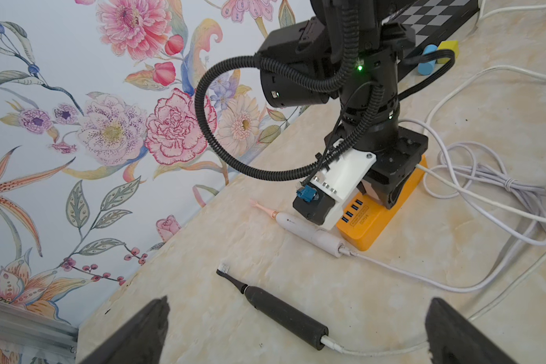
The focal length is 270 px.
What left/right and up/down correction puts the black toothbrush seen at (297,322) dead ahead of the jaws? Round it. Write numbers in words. Left zero centimetres, down twenty-one centimetres.
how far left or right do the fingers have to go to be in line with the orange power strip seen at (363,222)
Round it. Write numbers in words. Right eight centimetres.
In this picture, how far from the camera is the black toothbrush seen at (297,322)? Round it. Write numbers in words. Thirty-two centimetres.
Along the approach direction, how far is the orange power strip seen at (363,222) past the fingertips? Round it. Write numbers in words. Twenty-one centimetres.
